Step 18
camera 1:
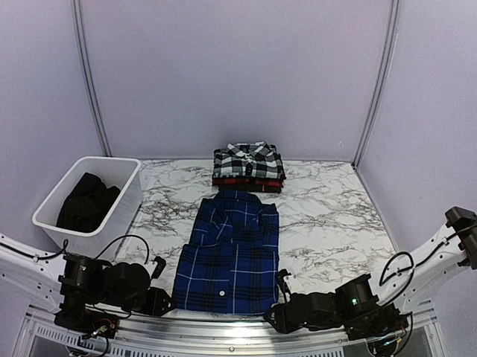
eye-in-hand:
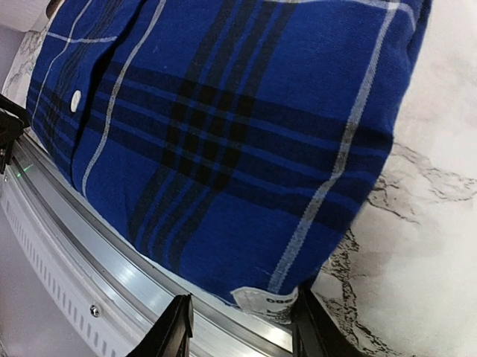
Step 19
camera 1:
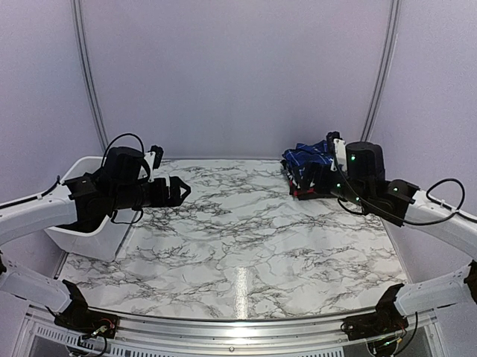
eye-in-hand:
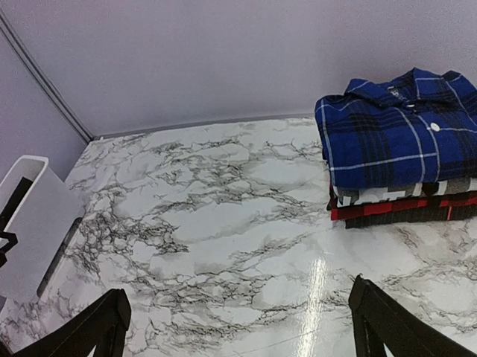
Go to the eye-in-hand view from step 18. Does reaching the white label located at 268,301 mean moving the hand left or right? Right
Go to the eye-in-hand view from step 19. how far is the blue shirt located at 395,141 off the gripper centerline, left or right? Right by 17.8cm
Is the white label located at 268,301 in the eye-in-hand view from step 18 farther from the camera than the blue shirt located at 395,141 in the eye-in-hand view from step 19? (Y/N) N
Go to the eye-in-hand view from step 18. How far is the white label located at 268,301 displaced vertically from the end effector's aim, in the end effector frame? Up by 1.9cm
